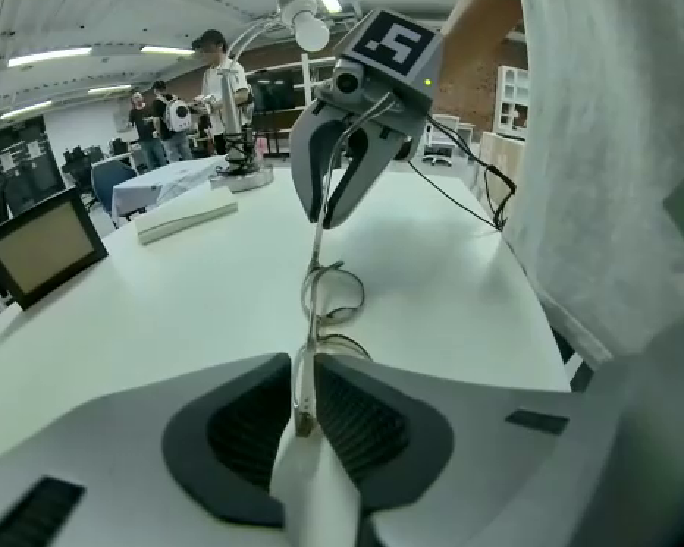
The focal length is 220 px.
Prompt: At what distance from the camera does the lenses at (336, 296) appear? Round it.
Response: ~7 inches

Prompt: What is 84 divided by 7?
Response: It is 12

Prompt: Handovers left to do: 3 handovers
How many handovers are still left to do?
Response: There are 3 handovers left to do.

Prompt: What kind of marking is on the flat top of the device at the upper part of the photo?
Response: It has a black and white square marker with a blocky pattern.

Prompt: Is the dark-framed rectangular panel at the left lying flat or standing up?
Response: Standing up, tilted

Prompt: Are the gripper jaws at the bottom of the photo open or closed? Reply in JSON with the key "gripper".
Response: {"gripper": "closed"}

